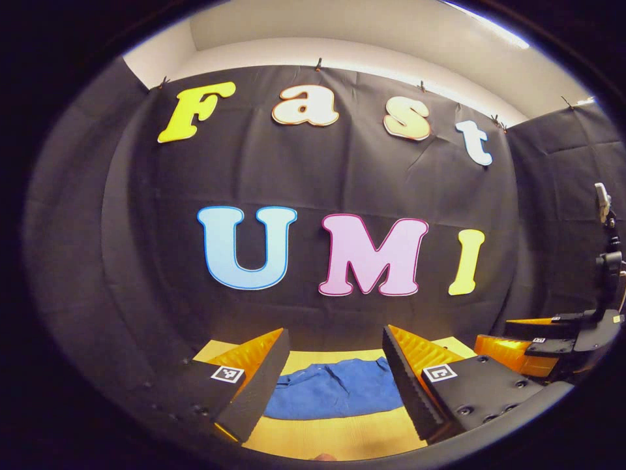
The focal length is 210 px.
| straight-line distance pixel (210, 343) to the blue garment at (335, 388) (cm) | 60.3 |
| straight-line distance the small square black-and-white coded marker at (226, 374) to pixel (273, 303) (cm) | 72.7 |
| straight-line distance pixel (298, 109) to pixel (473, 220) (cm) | 90.1 |
